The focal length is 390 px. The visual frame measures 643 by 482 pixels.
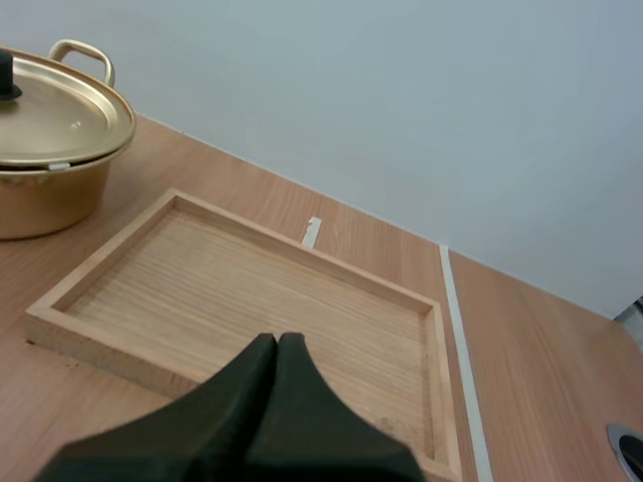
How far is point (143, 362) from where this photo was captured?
0.209 meters

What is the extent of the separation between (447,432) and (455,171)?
0.290 meters

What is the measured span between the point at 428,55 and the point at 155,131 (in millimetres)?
310

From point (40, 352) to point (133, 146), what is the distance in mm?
257

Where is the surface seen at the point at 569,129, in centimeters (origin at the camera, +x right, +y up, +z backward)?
(25.4, 12.0, -39.9)

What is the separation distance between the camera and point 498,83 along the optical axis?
386 millimetres

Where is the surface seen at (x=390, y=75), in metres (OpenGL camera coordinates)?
(0.068, 0.174, -0.398)

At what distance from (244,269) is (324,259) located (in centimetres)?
7.0

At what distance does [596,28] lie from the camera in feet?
1.149

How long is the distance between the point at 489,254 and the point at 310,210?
23.7 centimetres

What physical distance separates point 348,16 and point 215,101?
172 mm

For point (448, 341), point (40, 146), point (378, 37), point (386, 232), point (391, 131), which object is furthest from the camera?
point (386, 232)

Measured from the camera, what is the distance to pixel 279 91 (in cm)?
42.4

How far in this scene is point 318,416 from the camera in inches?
2.66

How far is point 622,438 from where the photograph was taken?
339 millimetres

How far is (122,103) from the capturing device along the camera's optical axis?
1.022ft

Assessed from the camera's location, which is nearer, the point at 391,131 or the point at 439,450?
the point at 439,450

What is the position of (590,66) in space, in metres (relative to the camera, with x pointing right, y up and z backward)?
(0.253, 0.170, -0.367)

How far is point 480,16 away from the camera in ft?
1.173

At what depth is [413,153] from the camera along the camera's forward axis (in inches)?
17.27

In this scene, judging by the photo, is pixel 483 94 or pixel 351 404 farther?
pixel 483 94

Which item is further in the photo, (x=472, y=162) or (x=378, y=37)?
(x=472, y=162)

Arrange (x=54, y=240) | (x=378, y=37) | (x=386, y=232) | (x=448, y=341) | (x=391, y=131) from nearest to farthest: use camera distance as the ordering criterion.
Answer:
(x=54, y=240) < (x=448, y=341) < (x=378, y=37) < (x=391, y=131) < (x=386, y=232)
